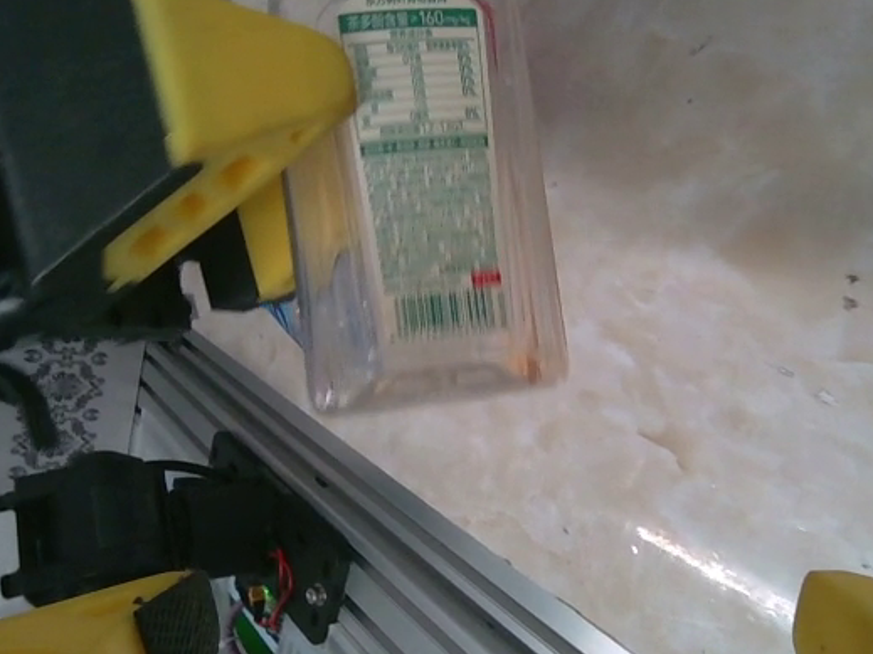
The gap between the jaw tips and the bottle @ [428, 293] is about 0.065 metres.
